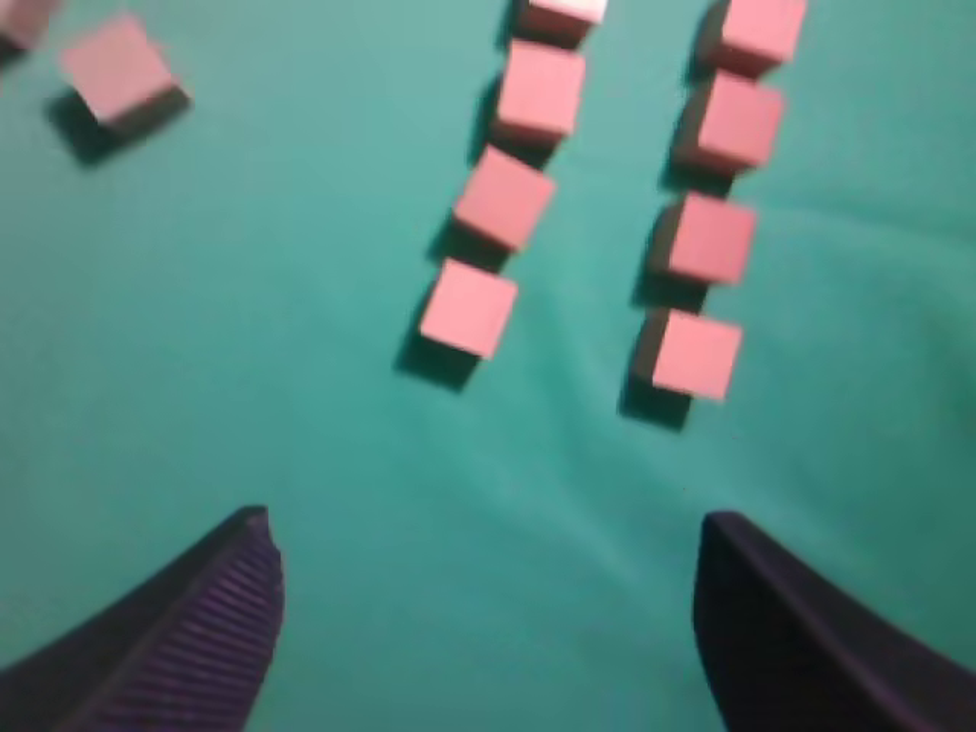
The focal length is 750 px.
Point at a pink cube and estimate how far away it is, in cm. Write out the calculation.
Pixel: (468, 308)
Endpoints: (454, 346), (483, 272)
Span in the image = sqrt((483 - 454)^2 + (346 - 272)^2) = 79 px
Physical span: about 3.0 cm
Depth = focal length * physical span / span in the image = 750 * 3.0 / 79 = 28.5 cm
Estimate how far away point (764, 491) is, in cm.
32.8
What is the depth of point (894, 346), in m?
0.34
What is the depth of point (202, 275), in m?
0.30
